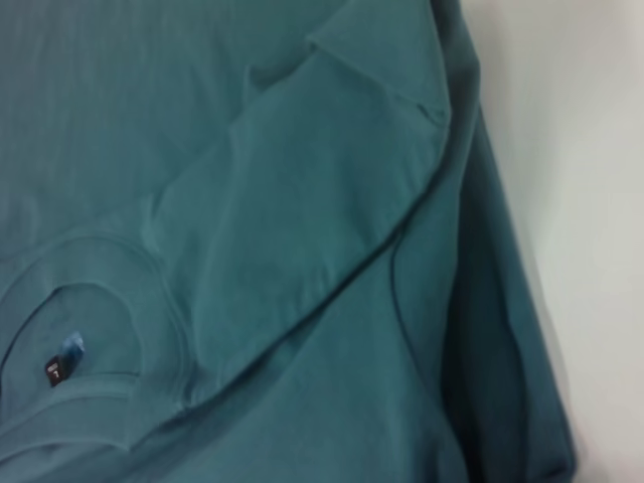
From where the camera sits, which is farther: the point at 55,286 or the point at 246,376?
the point at 55,286

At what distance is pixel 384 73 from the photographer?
178 millimetres

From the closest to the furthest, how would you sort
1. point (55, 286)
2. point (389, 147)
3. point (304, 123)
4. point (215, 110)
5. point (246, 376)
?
point (389, 147) < point (304, 123) < point (246, 376) < point (215, 110) < point (55, 286)

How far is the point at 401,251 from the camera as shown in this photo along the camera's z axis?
7.55 inches

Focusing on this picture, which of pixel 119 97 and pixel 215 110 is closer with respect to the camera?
pixel 215 110

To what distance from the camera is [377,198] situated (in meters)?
0.194

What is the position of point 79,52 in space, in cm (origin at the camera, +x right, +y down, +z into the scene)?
(-14.8, -11.4, 36.8)

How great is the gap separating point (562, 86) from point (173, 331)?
0.189 m

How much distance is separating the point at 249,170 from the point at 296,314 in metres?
0.058

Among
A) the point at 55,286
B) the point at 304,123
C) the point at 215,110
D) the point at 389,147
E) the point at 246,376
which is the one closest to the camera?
the point at 389,147

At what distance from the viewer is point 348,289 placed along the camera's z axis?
20.2 cm

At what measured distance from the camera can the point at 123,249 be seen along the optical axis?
31.3cm

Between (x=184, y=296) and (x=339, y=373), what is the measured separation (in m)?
0.111

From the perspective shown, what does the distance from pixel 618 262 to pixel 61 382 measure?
266 mm

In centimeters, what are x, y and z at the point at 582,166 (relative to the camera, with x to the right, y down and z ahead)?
(8.2, -2.5, 19.8)

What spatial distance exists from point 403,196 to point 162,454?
16.6 centimetres

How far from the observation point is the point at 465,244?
0.681ft

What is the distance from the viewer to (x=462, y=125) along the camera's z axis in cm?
18.6

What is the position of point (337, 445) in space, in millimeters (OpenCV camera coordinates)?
(3, 63, 192)

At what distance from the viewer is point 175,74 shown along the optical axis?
12.47 inches

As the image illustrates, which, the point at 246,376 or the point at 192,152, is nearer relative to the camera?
the point at 246,376

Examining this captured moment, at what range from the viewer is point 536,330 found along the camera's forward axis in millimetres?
193

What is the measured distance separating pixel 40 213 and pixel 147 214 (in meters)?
0.093
